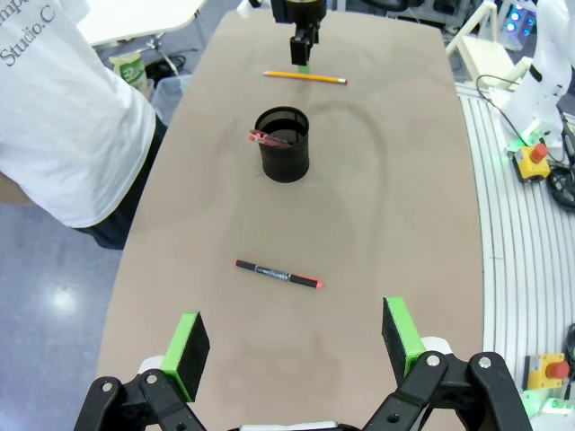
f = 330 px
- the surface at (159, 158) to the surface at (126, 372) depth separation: 6.0 in
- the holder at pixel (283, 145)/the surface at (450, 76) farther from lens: the surface at (450, 76)
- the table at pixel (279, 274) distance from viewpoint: 18.9 in
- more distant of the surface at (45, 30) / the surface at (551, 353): the surface at (551, 353)
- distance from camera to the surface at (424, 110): 23.7 in
